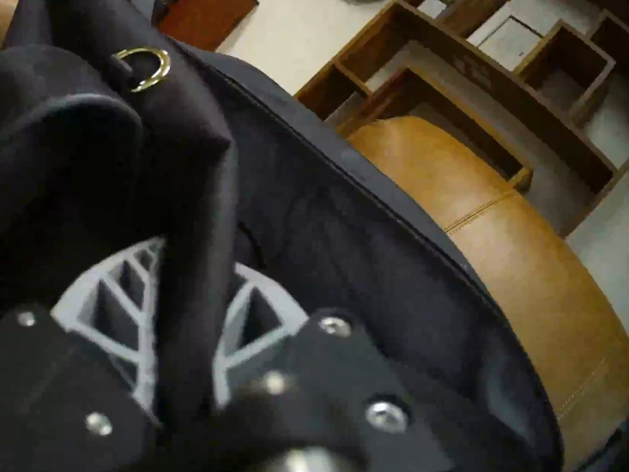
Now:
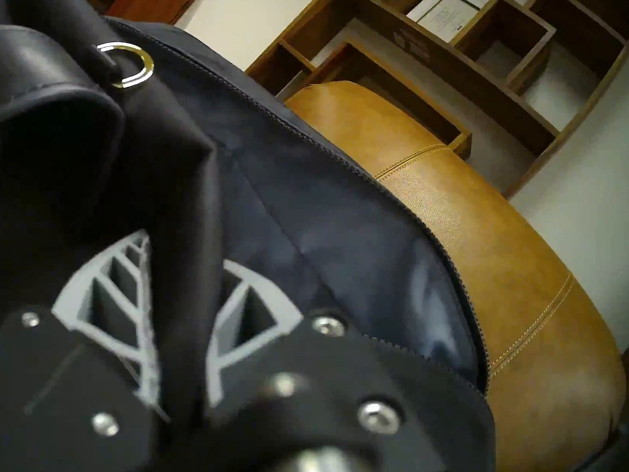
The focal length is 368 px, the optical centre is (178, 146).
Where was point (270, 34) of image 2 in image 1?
[323, 55]
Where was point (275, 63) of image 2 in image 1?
[329, 87]
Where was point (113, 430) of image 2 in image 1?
on the gripper
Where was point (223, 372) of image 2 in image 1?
on the gripper
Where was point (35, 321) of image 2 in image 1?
on the gripper
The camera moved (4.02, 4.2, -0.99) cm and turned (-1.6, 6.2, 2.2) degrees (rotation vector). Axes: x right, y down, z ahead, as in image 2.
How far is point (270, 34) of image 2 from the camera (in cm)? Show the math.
Match in image 1: (323, 55)
Lens distortion: small
Corrected for the turn = (323, 55) rotated by (1.6, -6.2, -2.2) degrees = (276, 43)
Parallax in y = 43 - 34 = 9 px, too small to triangulate
Estimated depth ≈ 207.4 cm
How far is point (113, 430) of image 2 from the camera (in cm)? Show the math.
Match in image 1: it moves with the camera, so can't triangulate
Estimated depth ≈ 5.1 cm
